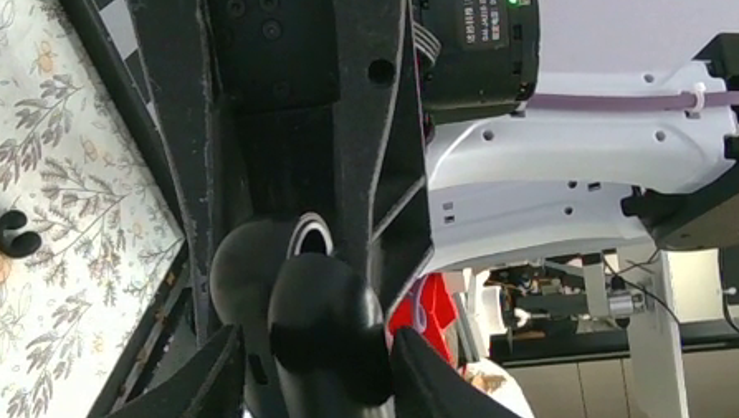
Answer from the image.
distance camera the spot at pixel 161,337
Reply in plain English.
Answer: Approximately 511 mm.
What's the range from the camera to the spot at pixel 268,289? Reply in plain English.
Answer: Estimated at 145 mm.
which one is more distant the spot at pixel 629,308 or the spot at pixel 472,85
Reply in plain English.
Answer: The spot at pixel 629,308 is deeper.
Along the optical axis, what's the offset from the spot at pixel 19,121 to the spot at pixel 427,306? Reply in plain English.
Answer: It's 619 mm farther away.
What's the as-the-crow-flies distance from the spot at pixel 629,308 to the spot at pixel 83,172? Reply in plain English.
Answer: I get 888 mm.
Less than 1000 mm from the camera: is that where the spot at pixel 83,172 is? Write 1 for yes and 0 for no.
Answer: 1
